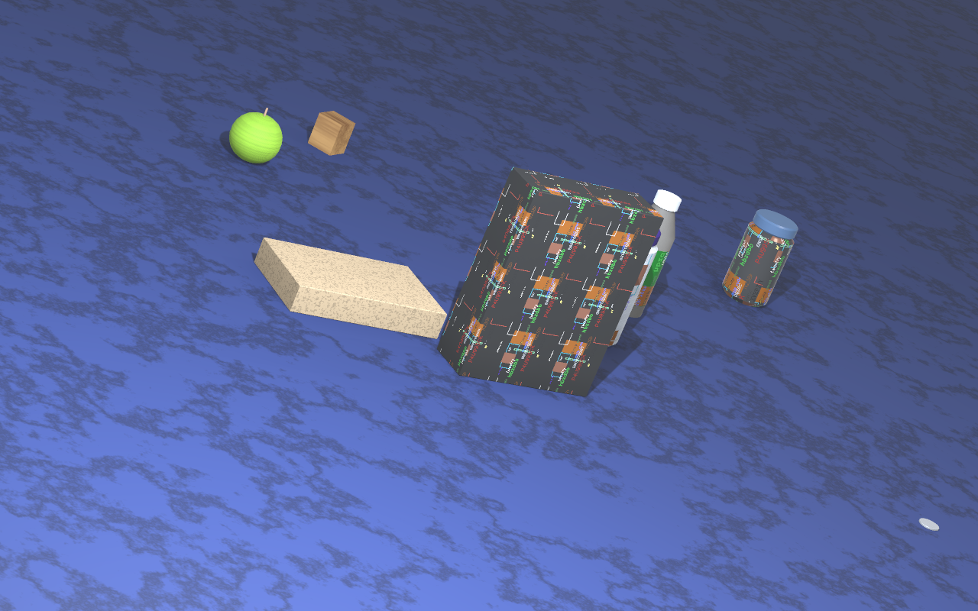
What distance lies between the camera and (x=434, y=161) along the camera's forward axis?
3.81 meters

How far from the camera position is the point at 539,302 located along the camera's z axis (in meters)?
3.17

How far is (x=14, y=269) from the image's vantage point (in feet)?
9.75

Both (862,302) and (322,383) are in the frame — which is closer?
(322,383)

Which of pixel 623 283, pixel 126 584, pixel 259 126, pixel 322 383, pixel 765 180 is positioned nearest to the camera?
pixel 126 584

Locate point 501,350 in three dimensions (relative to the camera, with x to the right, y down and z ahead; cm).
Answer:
(1.3, 4.7, 317.7)

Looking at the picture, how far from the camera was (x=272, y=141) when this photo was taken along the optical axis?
11.512ft

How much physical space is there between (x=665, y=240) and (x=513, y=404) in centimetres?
44.4

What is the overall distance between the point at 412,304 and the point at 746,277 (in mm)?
659

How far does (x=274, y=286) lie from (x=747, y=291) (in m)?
0.78

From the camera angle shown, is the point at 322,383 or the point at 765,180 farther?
the point at 765,180

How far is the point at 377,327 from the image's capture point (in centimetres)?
320.3

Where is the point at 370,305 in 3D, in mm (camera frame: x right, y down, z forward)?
(-123, 0, 3187)

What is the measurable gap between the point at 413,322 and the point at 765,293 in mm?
682

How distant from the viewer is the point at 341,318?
10.432ft

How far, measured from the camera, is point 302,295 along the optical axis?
3148 mm

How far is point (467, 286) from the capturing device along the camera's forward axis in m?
3.18
